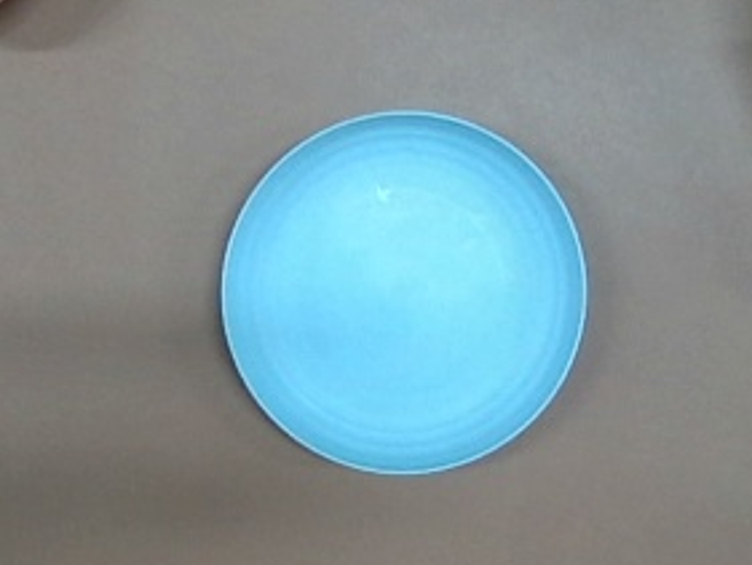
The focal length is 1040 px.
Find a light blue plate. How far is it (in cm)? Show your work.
Location: (405, 290)
Endpoints: (220, 294), (587, 294)
Size in the image = 587 - 220 = 367 px
Real size ~ 20.5 cm
Depth = focal length * real size / size in the image = 1040 * 20.5 / 367 = 58.1 cm
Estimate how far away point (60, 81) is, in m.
0.574
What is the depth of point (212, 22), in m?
0.568
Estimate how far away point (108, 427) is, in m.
0.604
